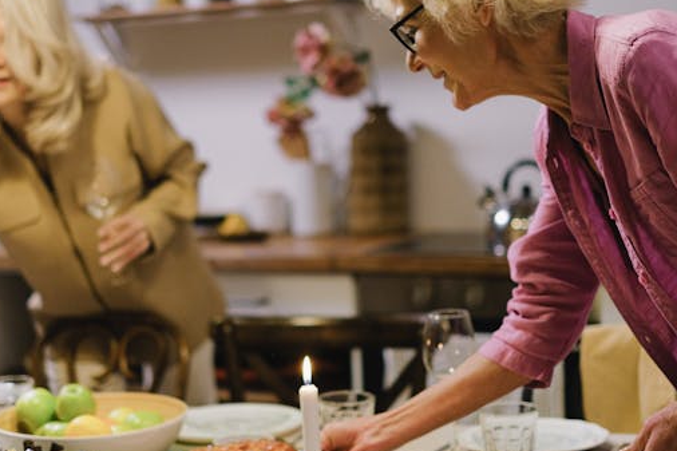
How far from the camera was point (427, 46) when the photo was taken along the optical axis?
5.21ft

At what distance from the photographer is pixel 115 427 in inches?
67.7

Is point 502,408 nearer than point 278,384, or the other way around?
point 502,408

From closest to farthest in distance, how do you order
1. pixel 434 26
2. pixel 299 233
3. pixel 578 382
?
1. pixel 434 26
2. pixel 578 382
3. pixel 299 233

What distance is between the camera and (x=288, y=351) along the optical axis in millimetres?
2267

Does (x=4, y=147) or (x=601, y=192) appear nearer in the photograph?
(x=601, y=192)

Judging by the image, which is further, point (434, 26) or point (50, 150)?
point (50, 150)

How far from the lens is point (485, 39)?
1546 mm

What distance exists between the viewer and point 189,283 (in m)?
2.84

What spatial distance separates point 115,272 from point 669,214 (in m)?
1.47

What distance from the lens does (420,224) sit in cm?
395

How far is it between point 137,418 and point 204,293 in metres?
1.16

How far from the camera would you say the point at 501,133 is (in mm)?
3785

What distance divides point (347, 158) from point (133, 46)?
90 cm

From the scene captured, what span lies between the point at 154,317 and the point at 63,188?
0.37 meters

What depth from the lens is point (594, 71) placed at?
149 cm

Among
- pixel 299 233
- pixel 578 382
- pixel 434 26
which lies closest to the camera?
pixel 434 26

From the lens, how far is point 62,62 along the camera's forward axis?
261 centimetres

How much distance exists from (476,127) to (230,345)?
172 centimetres

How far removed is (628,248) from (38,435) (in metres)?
0.85

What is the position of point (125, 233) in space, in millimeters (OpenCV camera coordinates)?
(-459, 17, 2575)

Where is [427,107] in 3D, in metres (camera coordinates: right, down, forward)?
(0.28, -0.38, 3.89)

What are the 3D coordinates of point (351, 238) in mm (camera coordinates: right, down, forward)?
(40, 43, 3848)
